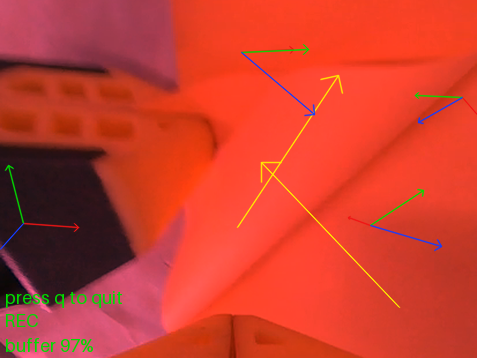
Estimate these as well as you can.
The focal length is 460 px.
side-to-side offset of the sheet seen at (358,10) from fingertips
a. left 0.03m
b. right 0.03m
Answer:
b.
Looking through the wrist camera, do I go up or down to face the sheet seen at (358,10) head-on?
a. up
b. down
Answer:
a.
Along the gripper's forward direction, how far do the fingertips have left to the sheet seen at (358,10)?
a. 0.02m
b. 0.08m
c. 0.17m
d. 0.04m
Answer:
d.
